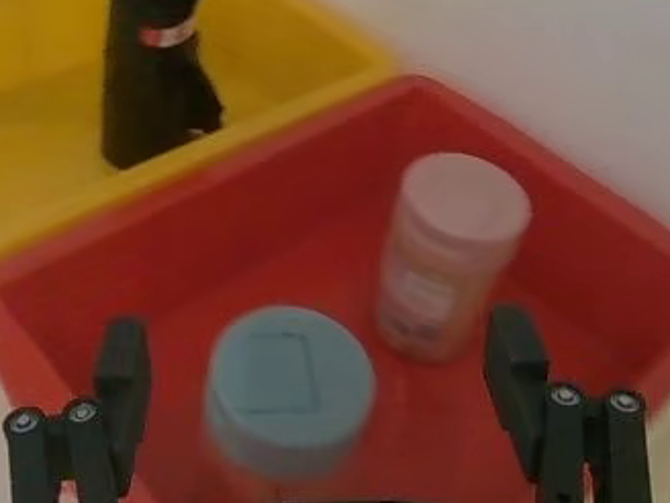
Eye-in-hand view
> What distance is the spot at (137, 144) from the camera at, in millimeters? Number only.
380
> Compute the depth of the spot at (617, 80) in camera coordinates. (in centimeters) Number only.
35.0
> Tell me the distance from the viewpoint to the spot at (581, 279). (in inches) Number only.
14.4
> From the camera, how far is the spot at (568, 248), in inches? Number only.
14.3
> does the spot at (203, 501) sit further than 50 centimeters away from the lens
no
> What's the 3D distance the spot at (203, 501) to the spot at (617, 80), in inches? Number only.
9.6
